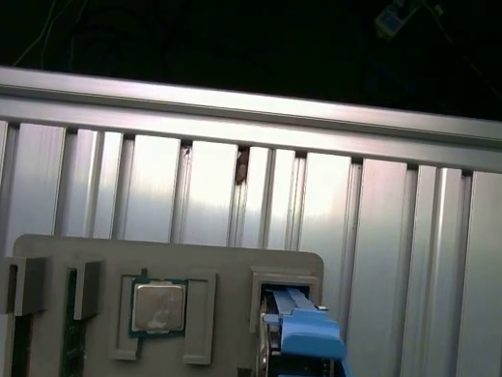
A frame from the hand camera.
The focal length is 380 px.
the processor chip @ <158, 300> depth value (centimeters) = 24.4
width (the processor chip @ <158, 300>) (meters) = 0.032
